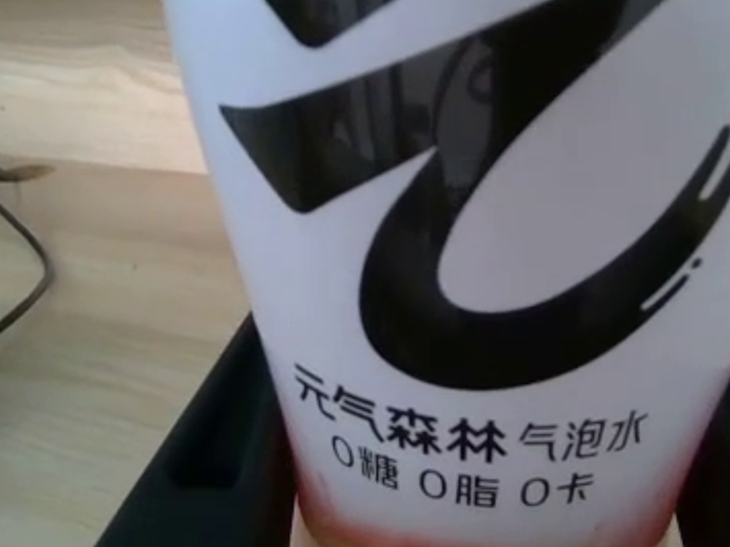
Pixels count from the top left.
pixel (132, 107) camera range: 59 cm.
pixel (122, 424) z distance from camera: 29 cm.
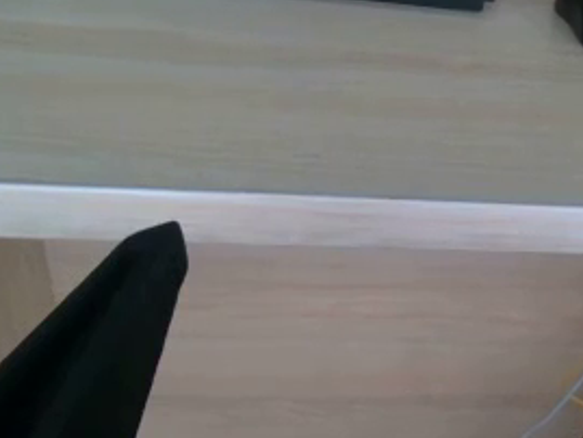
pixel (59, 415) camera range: 8 cm.
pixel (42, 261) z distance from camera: 76 cm.
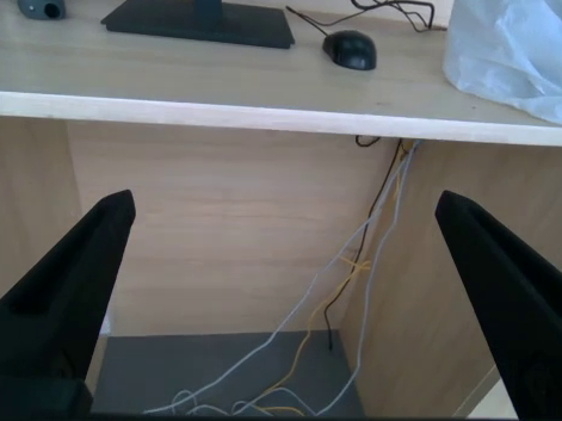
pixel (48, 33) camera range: 40 cm.
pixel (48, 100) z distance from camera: 27 cm.
